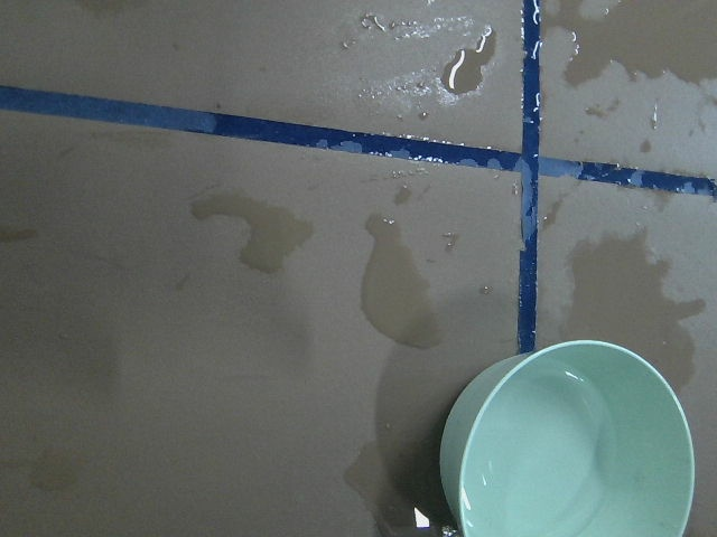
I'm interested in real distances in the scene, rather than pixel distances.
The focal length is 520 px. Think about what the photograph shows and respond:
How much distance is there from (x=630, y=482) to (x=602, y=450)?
0.062 ft

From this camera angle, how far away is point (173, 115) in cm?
22.4

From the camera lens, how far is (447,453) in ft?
0.767

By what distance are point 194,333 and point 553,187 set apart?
194 mm

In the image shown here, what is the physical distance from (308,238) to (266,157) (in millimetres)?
41

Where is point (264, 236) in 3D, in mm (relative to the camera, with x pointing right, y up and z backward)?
(-42, 16, -233)

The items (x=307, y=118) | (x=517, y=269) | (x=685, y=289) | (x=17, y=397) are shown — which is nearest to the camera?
(x=17, y=397)

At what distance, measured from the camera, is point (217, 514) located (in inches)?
8.83

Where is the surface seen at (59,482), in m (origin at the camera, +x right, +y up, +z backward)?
(-0.120, -0.085, -0.208)

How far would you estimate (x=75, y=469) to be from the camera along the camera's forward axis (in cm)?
21.0

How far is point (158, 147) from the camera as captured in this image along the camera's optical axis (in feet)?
0.729

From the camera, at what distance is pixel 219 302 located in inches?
8.94

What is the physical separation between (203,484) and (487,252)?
0.561 ft

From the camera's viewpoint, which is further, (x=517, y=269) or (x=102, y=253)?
(x=517, y=269)

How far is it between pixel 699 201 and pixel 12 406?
35.9 cm

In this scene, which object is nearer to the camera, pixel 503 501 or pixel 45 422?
pixel 45 422

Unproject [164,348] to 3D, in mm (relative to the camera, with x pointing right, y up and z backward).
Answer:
(-82, -33, -220)

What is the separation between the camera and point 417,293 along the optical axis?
0.827 ft

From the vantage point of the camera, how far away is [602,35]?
0.286 meters

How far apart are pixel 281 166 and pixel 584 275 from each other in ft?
0.551

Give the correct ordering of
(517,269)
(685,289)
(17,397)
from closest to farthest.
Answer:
1. (17,397)
2. (517,269)
3. (685,289)

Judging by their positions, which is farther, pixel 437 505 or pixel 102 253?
pixel 437 505

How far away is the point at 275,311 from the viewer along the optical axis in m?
0.234
